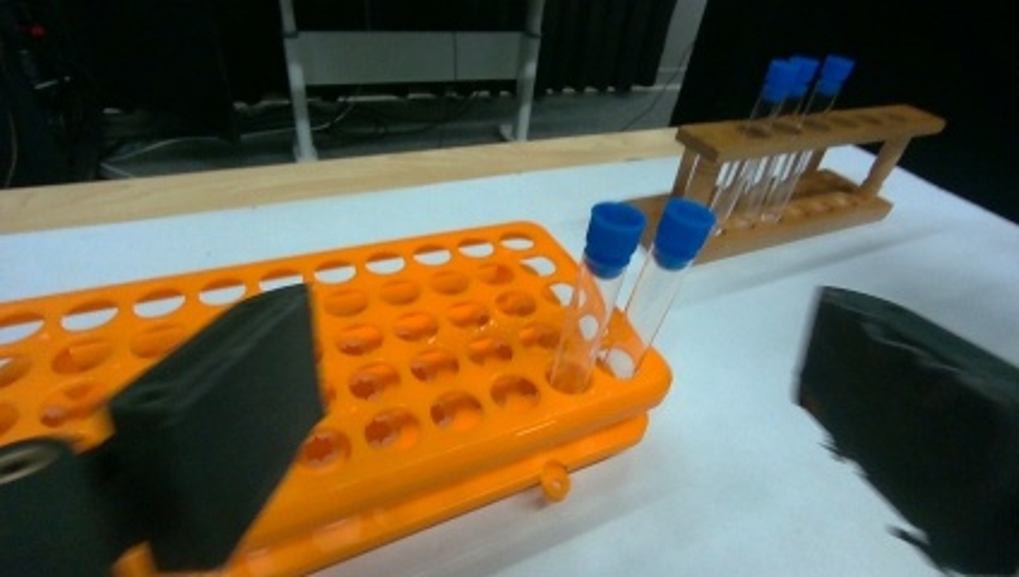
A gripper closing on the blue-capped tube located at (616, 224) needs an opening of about 1.4 cm.
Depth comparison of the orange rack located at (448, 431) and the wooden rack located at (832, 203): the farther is the wooden rack.
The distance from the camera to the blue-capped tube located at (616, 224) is 15.1 cm.
